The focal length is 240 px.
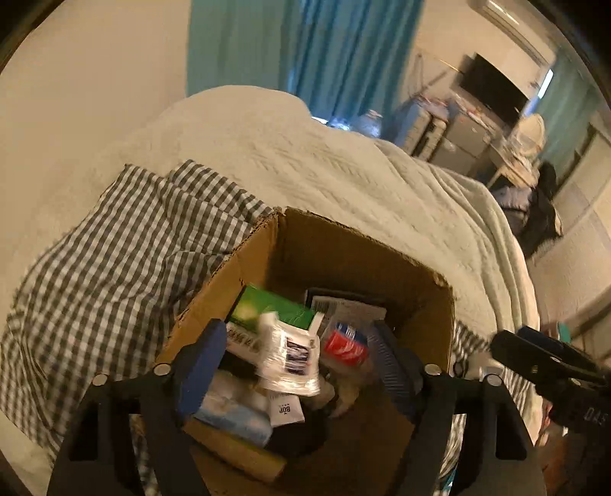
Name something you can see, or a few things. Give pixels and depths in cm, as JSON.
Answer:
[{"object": "bed", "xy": [306, 160], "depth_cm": 49.2}, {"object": "checked cloth", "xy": [96, 267], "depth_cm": 21.9}, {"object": "cardboard box", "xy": [344, 248], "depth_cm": 26.2}]

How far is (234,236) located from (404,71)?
200.4 cm

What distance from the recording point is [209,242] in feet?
1.11

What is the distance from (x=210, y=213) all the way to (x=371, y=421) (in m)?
0.36

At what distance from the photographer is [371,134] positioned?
1.49 metres

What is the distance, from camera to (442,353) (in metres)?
0.18

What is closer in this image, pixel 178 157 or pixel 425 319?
pixel 425 319

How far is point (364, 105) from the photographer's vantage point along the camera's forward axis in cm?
165.0

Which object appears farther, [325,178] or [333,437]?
[325,178]

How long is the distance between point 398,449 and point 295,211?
0.28m

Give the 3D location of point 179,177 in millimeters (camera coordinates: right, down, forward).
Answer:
(-195, -134, 335)

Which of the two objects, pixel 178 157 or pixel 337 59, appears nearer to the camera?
pixel 178 157

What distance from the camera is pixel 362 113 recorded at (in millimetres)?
1710

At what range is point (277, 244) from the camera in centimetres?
28.1

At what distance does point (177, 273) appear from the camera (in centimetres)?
30.5

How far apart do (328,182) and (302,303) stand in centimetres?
28.0

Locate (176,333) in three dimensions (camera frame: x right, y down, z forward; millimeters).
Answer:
(-94, 58, 158)

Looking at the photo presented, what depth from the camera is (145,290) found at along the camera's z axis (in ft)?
0.89
